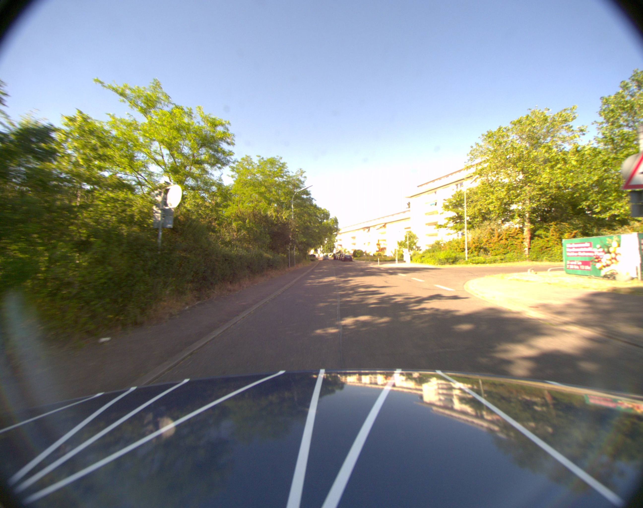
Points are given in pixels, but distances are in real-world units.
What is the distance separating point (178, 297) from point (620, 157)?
2179 centimetres

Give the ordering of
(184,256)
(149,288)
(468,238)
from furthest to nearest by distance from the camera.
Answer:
(468,238) > (184,256) > (149,288)

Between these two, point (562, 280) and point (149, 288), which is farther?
point (562, 280)

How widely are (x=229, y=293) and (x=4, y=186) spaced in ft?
21.1

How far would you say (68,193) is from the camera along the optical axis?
4.13m

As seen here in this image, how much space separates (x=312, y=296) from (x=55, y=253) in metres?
6.89

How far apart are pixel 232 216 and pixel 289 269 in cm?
663

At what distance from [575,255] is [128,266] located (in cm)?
1789

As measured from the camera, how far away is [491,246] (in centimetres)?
2392

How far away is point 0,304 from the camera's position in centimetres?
300

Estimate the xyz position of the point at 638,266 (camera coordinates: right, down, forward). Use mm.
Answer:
(12221, 374, 8733)

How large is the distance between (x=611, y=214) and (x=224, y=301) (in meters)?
38.3

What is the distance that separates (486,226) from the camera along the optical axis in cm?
2475

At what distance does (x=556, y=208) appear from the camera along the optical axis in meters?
26.3

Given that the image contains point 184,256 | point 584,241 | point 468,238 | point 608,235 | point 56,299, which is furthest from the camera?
point 468,238

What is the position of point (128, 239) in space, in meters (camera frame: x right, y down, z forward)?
(-4.57, -0.40, 5.30)

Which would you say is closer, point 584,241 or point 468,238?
point 584,241

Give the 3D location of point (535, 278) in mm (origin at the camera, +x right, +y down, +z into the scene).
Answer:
(8681, 887, 9217)

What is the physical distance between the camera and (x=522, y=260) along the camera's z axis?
19555mm

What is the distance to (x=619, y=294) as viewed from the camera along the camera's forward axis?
5761mm

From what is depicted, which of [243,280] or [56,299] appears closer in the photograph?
[56,299]

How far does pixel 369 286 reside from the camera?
941cm

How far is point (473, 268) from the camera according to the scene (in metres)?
15.5
